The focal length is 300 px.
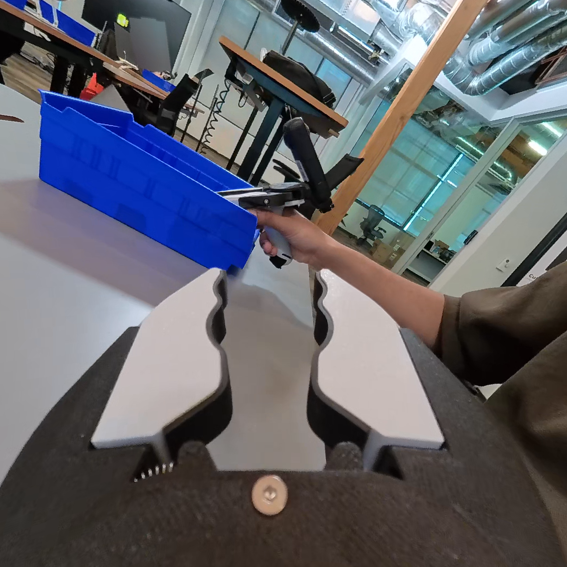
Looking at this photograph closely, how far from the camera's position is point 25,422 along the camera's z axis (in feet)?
0.50

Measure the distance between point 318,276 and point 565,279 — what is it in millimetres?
414

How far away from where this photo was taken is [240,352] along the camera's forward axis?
0.993ft

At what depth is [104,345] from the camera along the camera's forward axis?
22.1 cm

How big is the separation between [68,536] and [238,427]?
0.644ft

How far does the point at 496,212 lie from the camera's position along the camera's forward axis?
2.82 metres

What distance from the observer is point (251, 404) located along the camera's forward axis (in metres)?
0.25

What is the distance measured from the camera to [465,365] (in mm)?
459

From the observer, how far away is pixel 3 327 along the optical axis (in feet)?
0.62

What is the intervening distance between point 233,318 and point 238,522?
0.31m

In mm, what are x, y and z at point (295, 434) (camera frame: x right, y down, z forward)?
(10, 130, 250)

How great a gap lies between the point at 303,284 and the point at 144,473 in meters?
0.52

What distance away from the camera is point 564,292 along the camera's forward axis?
0.37m

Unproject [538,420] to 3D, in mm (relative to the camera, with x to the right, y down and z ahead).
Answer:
(244, 133, 289)

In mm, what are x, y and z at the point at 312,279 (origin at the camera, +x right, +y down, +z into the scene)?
(64, -7, 679)

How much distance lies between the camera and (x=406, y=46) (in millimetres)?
3696
